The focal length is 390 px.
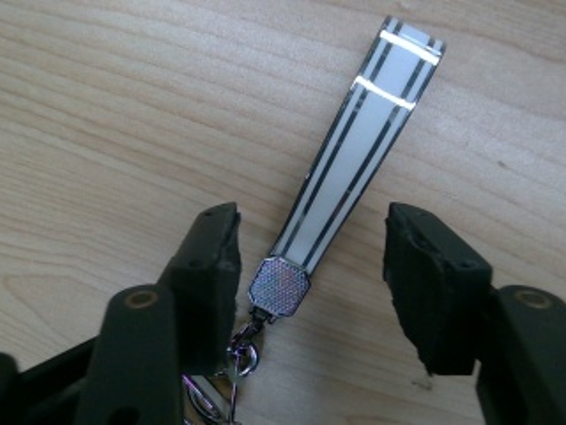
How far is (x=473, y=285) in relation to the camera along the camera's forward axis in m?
0.070

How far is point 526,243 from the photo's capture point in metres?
0.117

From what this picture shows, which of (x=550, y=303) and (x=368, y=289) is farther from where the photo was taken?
(x=368, y=289)

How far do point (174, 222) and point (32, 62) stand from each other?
6.8 cm

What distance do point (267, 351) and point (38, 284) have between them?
83 millimetres

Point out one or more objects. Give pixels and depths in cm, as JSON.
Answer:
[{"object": "metal clasp", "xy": [280, 287], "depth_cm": 11.4}]

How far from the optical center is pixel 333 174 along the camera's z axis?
107 mm

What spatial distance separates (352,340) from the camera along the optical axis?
126 millimetres

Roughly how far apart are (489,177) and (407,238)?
1.95 inches

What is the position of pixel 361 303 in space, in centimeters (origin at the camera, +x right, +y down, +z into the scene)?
(2.5, 2.9, 12.4)

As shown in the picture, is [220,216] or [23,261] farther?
[23,261]

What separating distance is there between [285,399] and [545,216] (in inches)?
3.99

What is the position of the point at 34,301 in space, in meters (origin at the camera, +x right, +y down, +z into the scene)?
(-0.087, 0.031, 0.133)

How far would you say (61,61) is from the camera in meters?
0.121

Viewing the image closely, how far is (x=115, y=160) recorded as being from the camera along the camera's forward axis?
4.88 inches

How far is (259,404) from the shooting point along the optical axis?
0.431 ft

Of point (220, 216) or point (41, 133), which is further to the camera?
point (41, 133)

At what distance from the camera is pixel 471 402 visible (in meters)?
0.125
